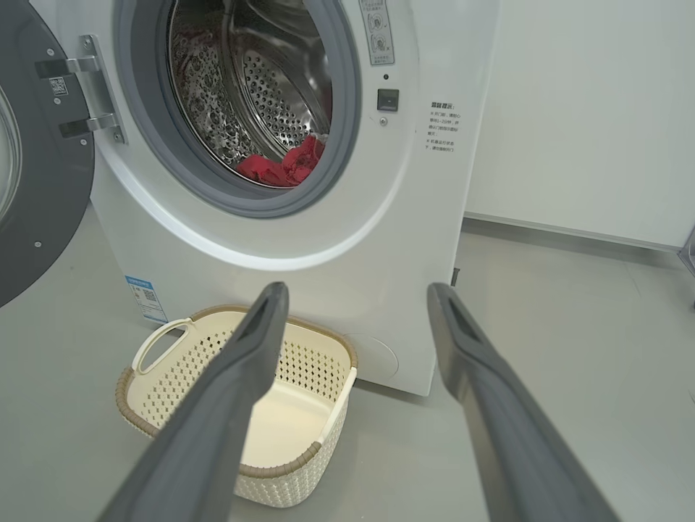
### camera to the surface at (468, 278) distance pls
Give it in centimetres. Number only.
92

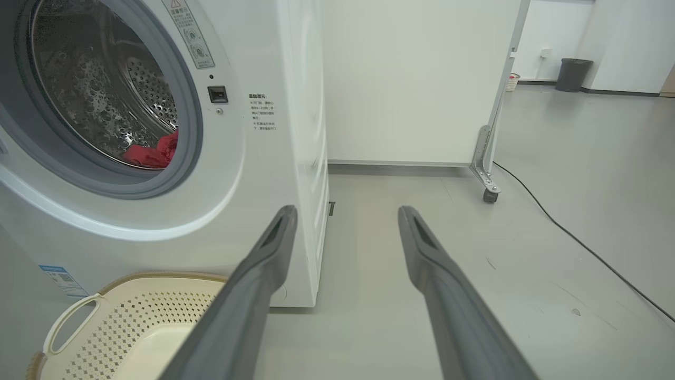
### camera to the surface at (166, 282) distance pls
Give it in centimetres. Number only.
50

